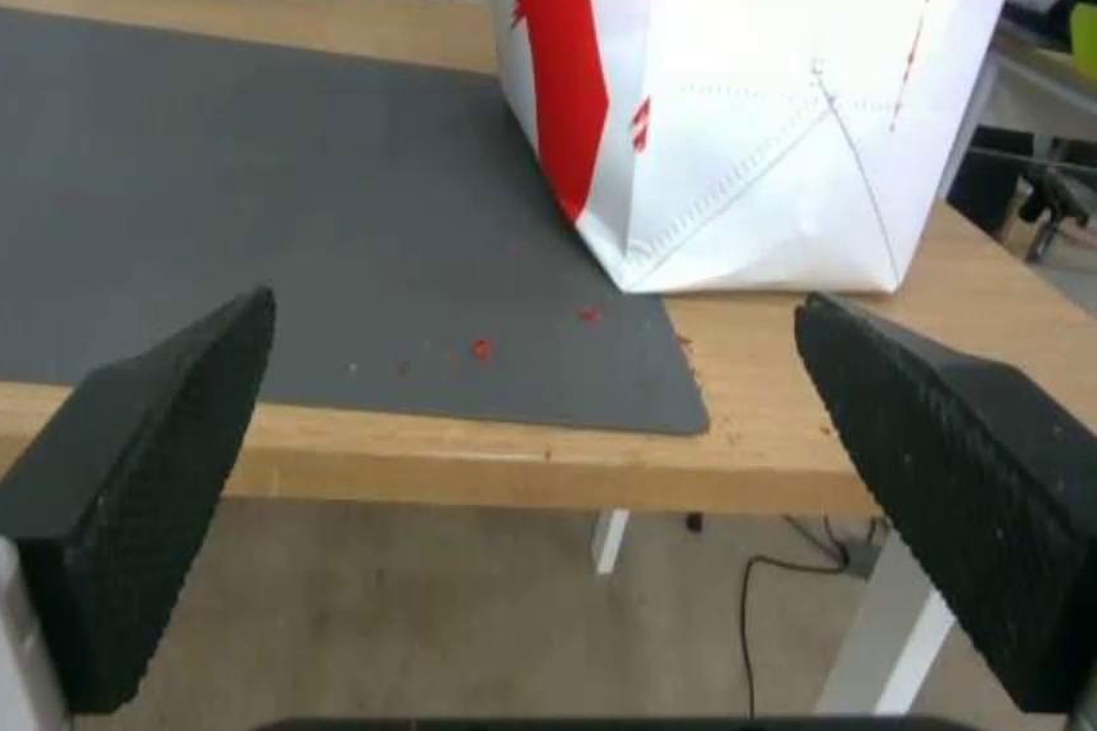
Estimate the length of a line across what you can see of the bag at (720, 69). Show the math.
Physical size ≈ 26.1 cm
Endpoints: (500, 69), (978, 69)
Size in pixels = 978 - 500 = 478 px
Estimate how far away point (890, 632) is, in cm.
62.0
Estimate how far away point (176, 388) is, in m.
0.085
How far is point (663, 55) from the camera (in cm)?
29.3
